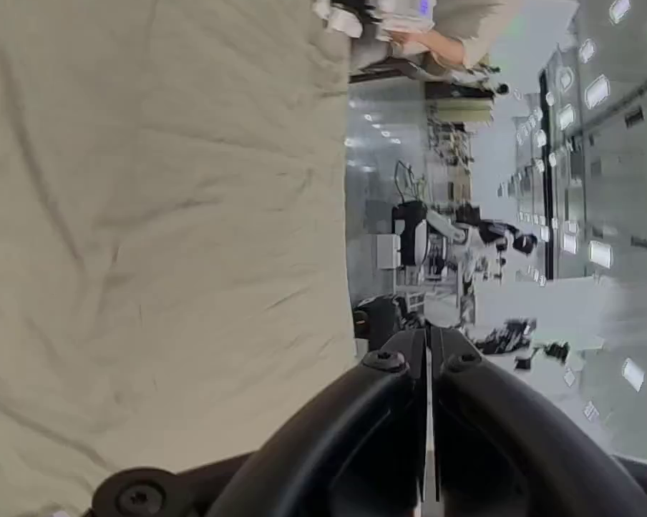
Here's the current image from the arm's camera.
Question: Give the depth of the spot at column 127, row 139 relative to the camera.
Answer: Approx. 359 millimetres.

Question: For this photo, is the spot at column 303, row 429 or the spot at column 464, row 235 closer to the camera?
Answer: The spot at column 303, row 429.

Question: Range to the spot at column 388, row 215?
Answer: Approx. 3723 millimetres.

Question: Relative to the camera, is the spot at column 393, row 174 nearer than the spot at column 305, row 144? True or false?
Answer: False.

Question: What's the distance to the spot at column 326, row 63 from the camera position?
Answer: Approx. 741 millimetres.

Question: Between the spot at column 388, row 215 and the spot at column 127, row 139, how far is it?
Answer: Approx. 3467 millimetres.

